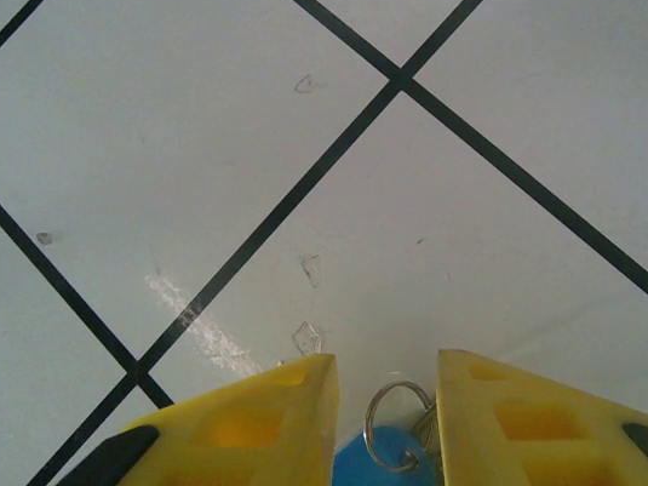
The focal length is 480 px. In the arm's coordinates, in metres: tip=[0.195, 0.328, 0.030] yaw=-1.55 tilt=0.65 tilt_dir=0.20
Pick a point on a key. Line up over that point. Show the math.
Key: at (374, 466)
Where the gripper would land: (397, 361)
Error right in the picture ≈ -0.005 m
Error up in the picture ≈ -0.021 m
Picture right, in the arm's axes = (cos(yaw), sin(yaw)) = (cos(-1.55), sin(-1.55)) = (0.021, -1.000)
Picture up, in the arm's axes = (-sin(yaw), cos(yaw)) = (1.000, 0.021)
Move = error right × picture right + error up × picture up = -0.005 × (0.021, -1.000) + (-0.021) × (1.000, 0.021) = (-0.021, 0.005) m
Goal = tip + move = (0.195, 0.328) + (-0.021, 0.005) = (0.174, 0.333) m
Length of the move = √((-0.021)² + 0.005²) = 0.022 m
Lined up to begin with (within 0.02 m)? 0.022 ≥ 0.02, so no
